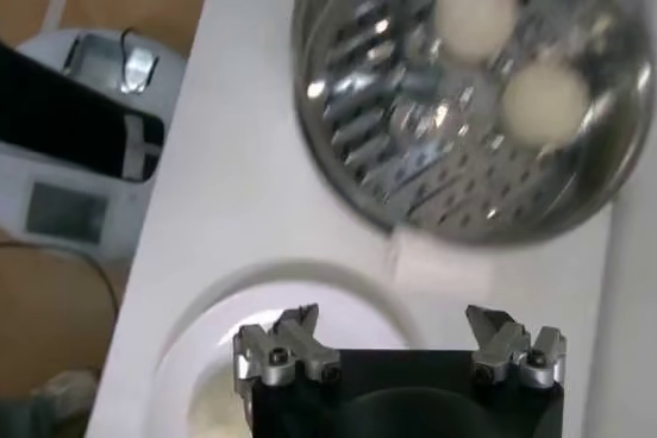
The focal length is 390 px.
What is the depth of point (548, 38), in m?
0.375
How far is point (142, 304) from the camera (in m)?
0.447
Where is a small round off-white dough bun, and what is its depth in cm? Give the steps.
Pixel: (475, 23)
Opposite edges: (437, 31), (512, 31)
Span in the image = 512 - 437 = 75 px
Real span: about 7.2 cm
Distance = focal length * real span / span in the image = 390 * 7.2 / 75 = 37.4 cm
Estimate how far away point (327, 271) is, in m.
0.479
